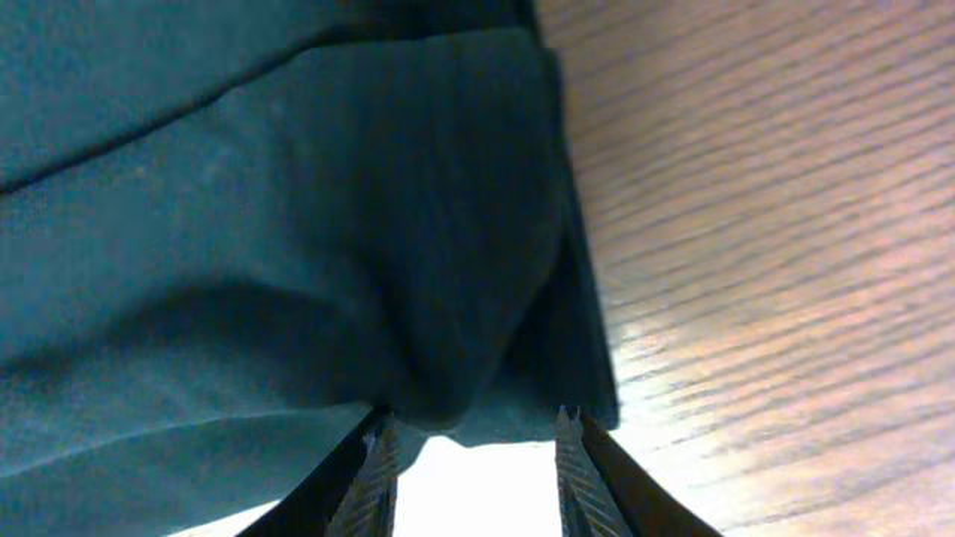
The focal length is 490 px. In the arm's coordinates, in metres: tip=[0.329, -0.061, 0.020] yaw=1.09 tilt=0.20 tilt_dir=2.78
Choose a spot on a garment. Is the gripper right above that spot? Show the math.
Garment: at (293, 248)
Spot straight below the gripper: (474, 395)
Gap right in the picture ≈ -0.041 m
Gap up in the picture ≈ 0.035 m
Picture right, in the arm's axes = (cos(yaw), sin(yaw)) = (cos(1.09), sin(1.09)) = (0.462, 0.887)
Picture up, in the arm's axes = (-sin(yaw), cos(yaw)) = (-0.887, 0.462)
Move = gap right × picture right + gap up × picture up = -0.041 × (0.462, 0.887) + 0.035 × (-0.887, 0.462) = (-0.050, -0.020) m
Target = tip + move = (0.329, -0.061) + (-0.050, -0.020) = (0.279, -0.081) m
Length of the move = √((-0.050)² + (-0.020)²) = 0.054 m
Lined up (within 0.02 m)? 0.054 ≥ 0.02, so no
